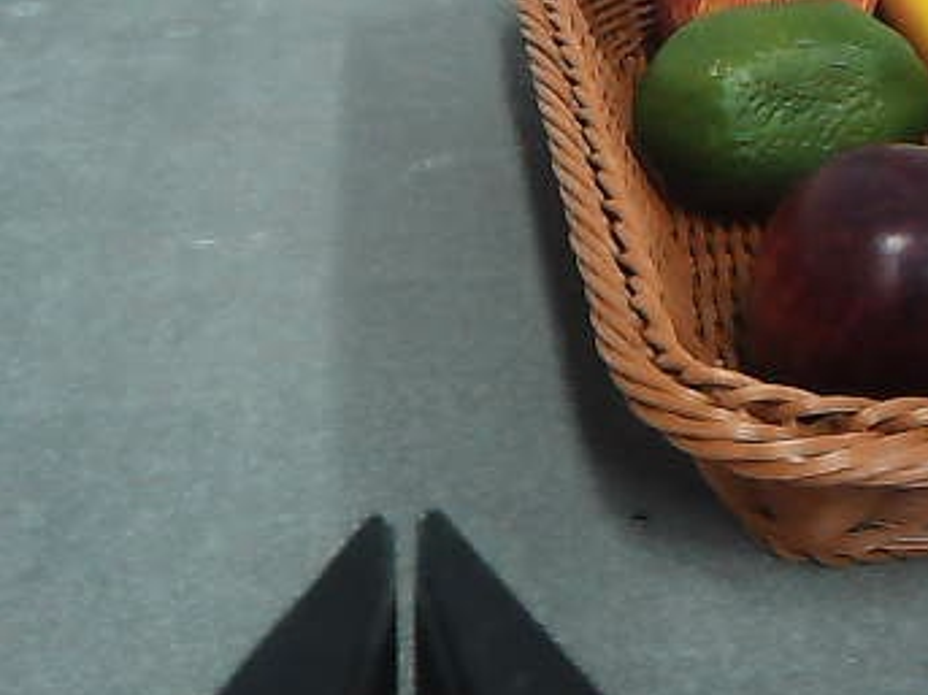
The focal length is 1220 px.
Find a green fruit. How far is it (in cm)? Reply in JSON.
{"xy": [756, 93], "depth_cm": 32.0}
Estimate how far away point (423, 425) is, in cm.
30.0
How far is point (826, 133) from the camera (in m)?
0.320
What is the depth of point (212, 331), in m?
0.334
